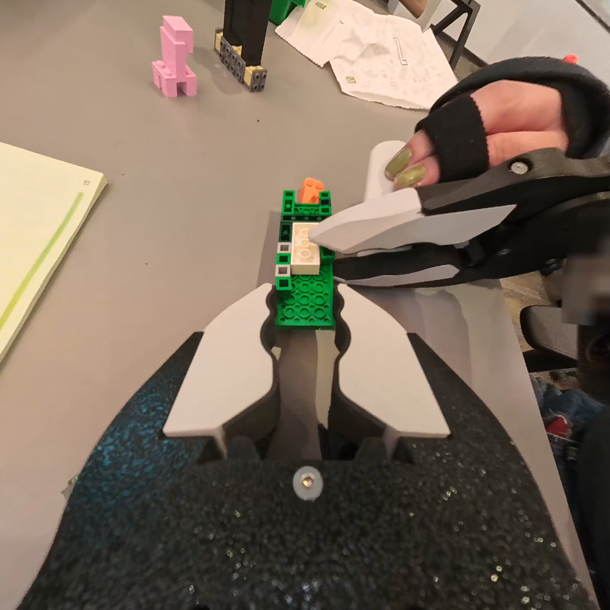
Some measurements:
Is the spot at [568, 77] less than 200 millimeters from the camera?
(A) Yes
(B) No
A
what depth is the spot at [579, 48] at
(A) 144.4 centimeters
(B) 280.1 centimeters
B
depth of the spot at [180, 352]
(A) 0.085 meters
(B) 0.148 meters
A
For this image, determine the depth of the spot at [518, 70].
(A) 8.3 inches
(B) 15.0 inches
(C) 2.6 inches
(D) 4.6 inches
D
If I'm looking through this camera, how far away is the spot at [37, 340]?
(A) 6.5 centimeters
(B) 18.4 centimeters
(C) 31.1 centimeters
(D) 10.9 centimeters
D
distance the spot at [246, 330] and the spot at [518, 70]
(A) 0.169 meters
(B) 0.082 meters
A
